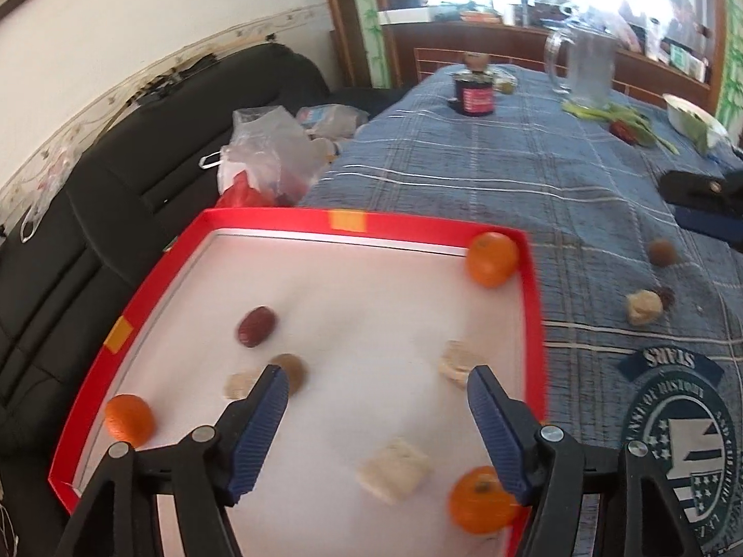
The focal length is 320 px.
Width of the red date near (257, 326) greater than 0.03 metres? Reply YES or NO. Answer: NO.
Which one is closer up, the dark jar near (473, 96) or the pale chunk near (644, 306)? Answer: The pale chunk.
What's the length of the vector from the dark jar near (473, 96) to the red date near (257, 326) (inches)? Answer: 15.0 inches.
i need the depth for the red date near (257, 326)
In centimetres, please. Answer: 17.1 centimetres.
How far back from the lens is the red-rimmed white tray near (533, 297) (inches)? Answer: 6.3 inches.
